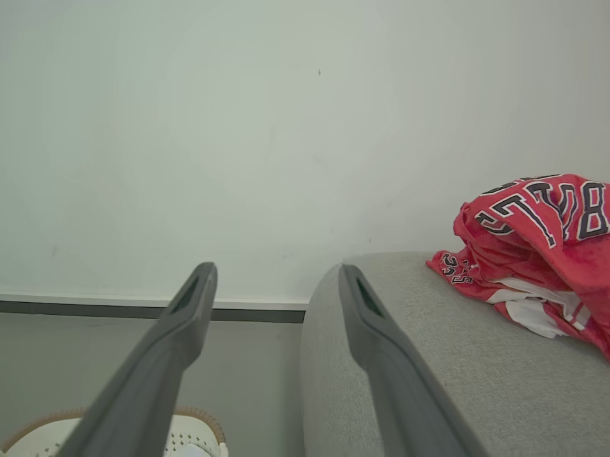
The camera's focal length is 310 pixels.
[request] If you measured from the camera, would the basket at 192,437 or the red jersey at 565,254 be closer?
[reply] The red jersey sits closer.
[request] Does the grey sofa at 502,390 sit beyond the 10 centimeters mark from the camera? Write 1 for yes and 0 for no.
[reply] 1
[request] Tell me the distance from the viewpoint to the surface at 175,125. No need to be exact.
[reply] The surface at 175,125 sits about 62 centimeters away.
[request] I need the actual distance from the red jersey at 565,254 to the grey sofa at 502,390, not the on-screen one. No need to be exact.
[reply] Estimated: 14 centimeters.
